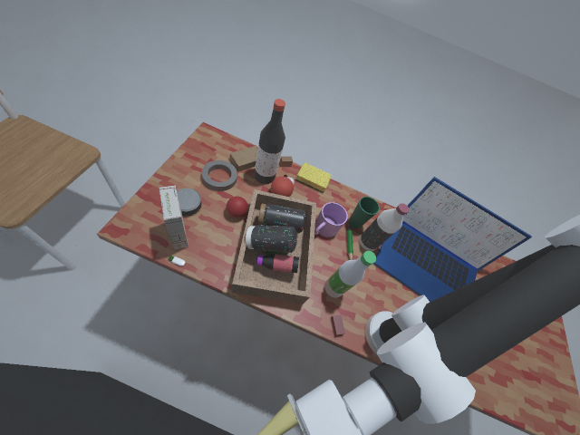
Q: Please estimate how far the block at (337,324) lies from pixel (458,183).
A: 211 cm.
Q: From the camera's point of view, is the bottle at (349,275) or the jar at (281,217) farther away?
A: The jar.
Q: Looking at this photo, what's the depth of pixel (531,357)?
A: 82 cm.
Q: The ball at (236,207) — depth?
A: 80 cm.
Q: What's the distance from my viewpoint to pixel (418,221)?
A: 94 cm.
